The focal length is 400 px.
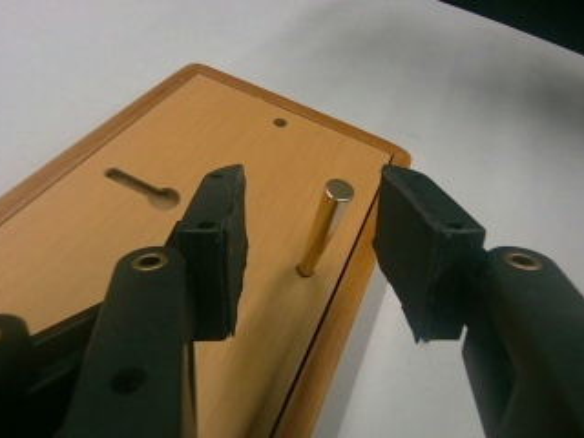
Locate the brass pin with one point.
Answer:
(320,227)

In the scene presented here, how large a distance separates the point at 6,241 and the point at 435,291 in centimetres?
15.5

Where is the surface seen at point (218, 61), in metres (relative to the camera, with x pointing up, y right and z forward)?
(0.104, -0.049, 0.261)

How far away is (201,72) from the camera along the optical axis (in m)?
0.24

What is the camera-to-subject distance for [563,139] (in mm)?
267

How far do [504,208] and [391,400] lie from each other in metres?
0.13

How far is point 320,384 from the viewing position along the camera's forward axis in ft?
0.44

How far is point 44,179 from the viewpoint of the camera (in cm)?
17.0

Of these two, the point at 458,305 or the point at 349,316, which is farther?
the point at 349,316

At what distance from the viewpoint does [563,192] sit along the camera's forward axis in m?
0.23

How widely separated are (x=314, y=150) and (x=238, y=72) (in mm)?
86

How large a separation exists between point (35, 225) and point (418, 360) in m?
0.16

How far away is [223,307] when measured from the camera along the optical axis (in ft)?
0.28

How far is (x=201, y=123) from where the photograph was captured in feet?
0.70

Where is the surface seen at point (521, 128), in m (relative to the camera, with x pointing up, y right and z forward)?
(0.061, 0.154, 0.267)

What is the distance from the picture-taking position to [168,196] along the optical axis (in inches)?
6.99

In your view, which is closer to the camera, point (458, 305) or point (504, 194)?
point (458, 305)

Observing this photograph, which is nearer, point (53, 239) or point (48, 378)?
point (48, 378)

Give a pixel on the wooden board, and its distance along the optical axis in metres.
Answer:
(84,247), 0.154 metres
